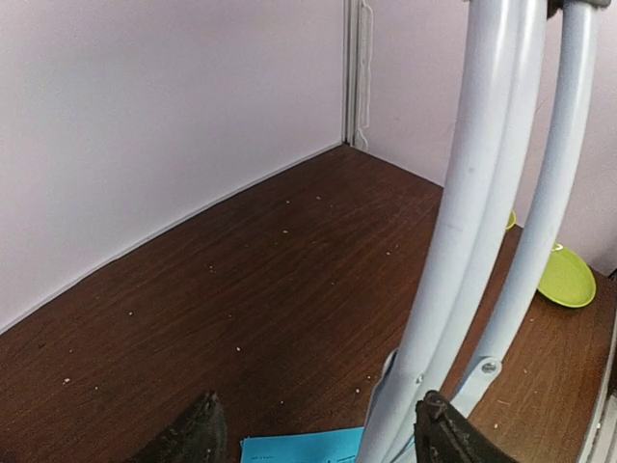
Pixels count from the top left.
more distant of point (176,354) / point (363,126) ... point (363,126)
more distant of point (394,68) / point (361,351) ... point (394,68)
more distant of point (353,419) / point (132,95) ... point (132,95)
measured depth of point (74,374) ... 32.9 cm
